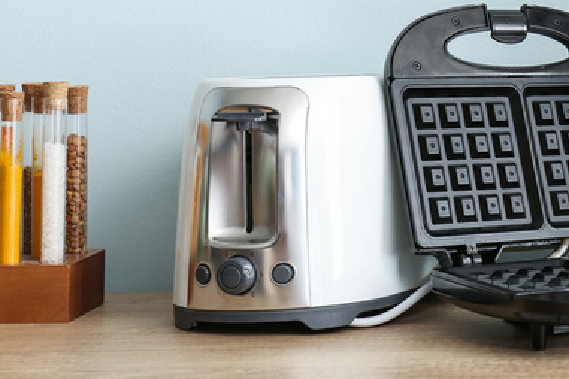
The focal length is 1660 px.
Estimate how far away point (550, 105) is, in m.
1.228
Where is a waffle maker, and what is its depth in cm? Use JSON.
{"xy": [541, 181], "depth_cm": 120.2}
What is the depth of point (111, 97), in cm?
128.9
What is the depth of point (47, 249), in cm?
116.7
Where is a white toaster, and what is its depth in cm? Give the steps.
Position in the image: (290, 205)
Endpoints: (281, 79), (299, 321)
Size in the image = sqrt((299 - 281)**2 + (321 - 79)**2) = 243 px
Actual size ~ 16.5 cm
Distance = focal length * actual size / size in the image = 1660 * 16.5 / 243 = 112.7 cm
